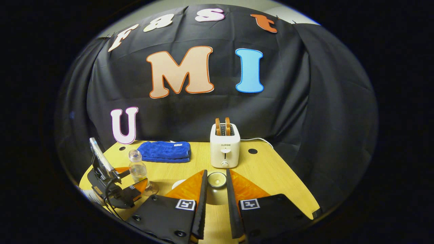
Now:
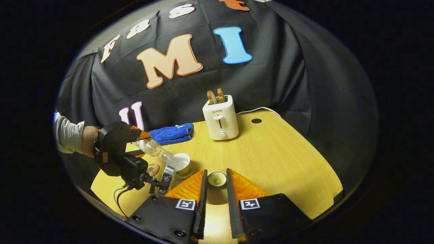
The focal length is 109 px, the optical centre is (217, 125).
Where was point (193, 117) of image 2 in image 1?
[191, 137]
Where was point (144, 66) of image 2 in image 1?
[152, 72]
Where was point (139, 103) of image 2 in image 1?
[136, 109]
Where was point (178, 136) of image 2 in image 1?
[177, 156]
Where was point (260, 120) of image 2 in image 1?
[256, 151]
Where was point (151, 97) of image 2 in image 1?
[150, 106]
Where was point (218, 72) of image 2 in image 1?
[228, 97]
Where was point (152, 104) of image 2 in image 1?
[149, 114]
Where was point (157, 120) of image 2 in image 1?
[151, 131]
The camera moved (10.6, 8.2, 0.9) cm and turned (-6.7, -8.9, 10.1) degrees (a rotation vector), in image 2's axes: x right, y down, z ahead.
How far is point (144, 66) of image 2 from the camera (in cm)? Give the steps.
Same point in image 1: (152, 72)
Lens distortion: too large to triangulate
Depth ≈ 50.0 cm
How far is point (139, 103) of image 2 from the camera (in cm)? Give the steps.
Same point in image 1: (136, 109)
Lens distortion: too large to triangulate
Depth ≈ 66.3 cm
